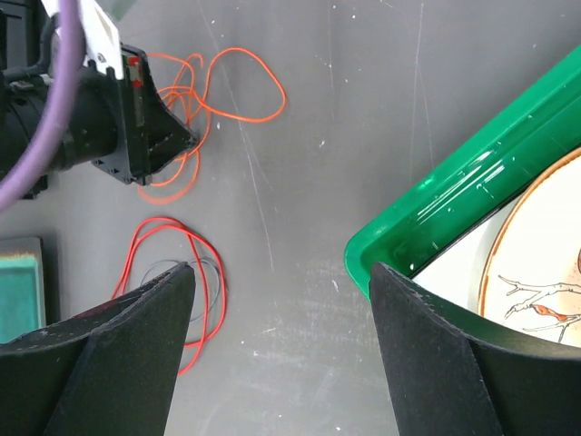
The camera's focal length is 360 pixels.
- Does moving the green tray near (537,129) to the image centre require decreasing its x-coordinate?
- Yes
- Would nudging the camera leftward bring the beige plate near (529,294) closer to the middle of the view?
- No
